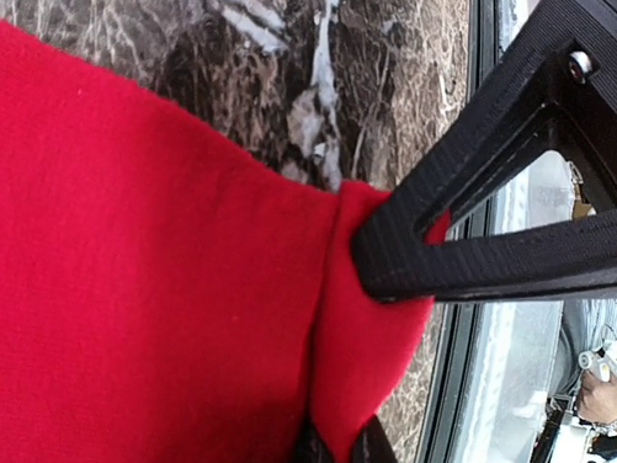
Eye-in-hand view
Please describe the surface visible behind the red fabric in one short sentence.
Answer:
It is a dark brown, marble-patterned surface with pale veins.
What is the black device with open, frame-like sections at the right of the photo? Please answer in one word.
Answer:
Gripper
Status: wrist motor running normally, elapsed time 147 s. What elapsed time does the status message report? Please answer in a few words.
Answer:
147 s
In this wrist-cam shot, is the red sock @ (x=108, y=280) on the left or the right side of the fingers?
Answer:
left
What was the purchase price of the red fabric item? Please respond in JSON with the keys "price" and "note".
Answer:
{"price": null, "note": "The price cannot be determined from the photo."}
